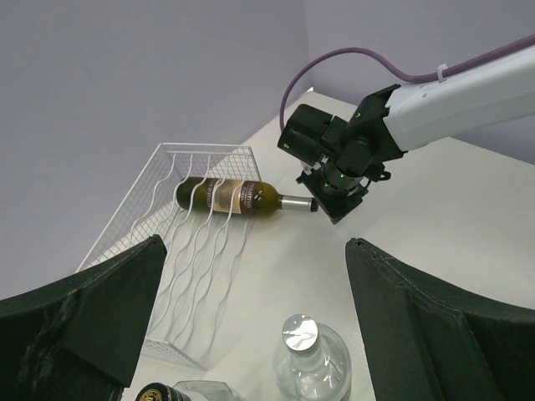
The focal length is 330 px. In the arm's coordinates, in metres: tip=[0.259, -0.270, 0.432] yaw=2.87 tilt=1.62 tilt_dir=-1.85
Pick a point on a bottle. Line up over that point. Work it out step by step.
Bottle: at (313, 361)
Going straight down, the gripper lands at: (307, 388)
Gap right in the picture ≈ 0.010 m
Gap up in the picture ≈ 0.013 m
Picture right, in the arm's axes = (cos(yaw), sin(yaw)) = (cos(2.87), sin(2.87)) = (-0.963, 0.268)
Picture up, in the arm's axes = (-sin(yaw), cos(yaw)) = (-0.268, -0.963)
Move = gap right × picture right + gap up × picture up = 0.010 × (-0.963, 0.268) + 0.013 × (-0.268, -0.963) = (-0.013, -0.010) m
New position = tip + move = (0.259, -0.270) + (-0.013, -0.010) = (0.246, -0.280) m
Length of the move = √((-0.013)² + (-0.010)²) = 0.016 m
Lined up before the move (within 0.02 m)? 0.016 < 0.02, so yes
